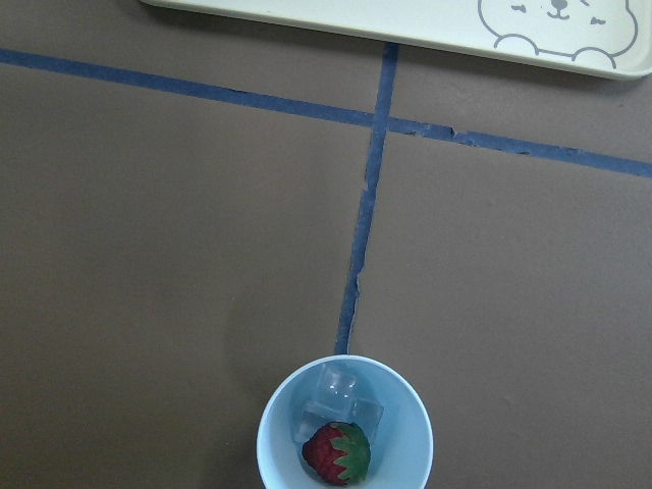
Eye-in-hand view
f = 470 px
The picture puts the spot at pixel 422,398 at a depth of 29cm.
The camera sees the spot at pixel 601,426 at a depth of 29cm.
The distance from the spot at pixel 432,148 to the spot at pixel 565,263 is 11cm.
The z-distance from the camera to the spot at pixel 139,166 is 31cm.
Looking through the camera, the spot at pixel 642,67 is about 32cm away.
